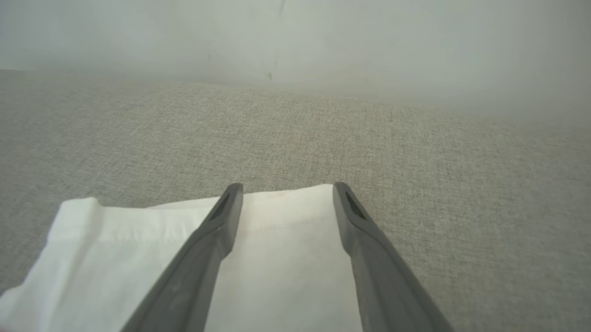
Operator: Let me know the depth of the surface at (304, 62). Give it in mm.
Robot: The depth is 273 mm.
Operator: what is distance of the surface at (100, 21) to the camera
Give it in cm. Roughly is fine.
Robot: Roughly 28 cm.
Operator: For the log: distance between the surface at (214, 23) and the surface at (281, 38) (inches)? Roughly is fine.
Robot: It comes to 3 in.
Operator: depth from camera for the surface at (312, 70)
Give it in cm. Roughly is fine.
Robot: The surface at (312, 70) sits about 28 cm away.
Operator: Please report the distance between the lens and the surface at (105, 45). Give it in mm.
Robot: About 307 mm from the camera.
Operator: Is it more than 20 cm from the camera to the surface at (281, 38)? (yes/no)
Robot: yes
